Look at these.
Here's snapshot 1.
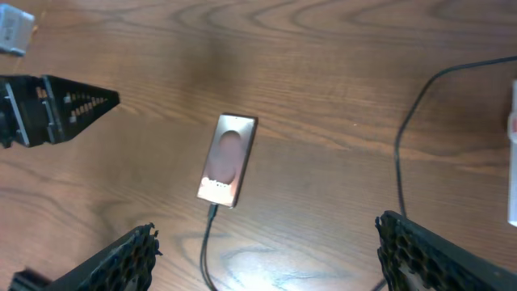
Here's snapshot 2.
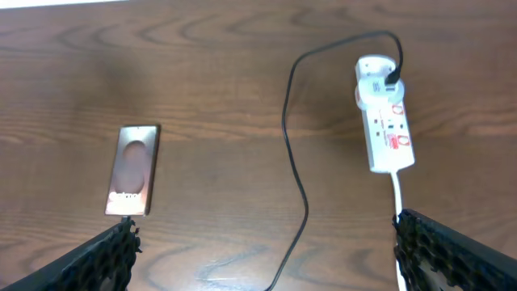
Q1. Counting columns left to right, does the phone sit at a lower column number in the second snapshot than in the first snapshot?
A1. yes

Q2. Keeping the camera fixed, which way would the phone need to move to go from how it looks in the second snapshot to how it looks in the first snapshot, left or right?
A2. right

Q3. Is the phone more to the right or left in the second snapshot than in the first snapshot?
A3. left

